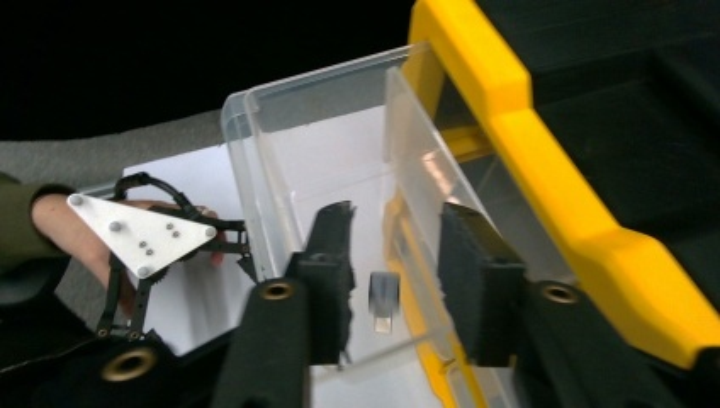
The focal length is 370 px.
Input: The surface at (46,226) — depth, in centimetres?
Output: 33.0
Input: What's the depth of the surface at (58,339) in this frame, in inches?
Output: 19.6
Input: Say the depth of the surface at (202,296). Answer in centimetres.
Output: 41.0
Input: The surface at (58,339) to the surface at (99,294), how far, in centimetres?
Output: 75.8
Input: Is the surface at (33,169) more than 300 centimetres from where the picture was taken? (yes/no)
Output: no
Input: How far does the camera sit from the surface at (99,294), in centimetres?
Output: 113.7
